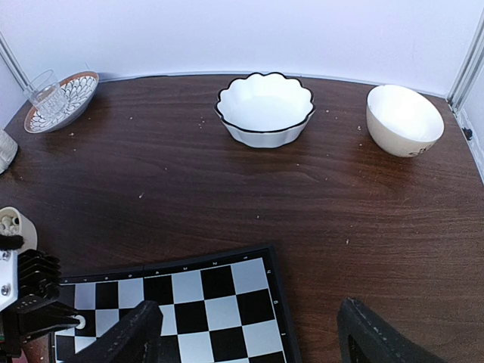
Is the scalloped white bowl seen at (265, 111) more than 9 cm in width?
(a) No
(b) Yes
(b)

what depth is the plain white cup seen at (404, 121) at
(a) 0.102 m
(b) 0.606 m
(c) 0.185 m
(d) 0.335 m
(d)

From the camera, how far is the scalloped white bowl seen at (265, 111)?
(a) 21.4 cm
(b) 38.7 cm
(b)

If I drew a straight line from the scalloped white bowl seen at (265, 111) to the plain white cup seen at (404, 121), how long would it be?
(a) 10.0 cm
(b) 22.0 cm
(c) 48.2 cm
(b)

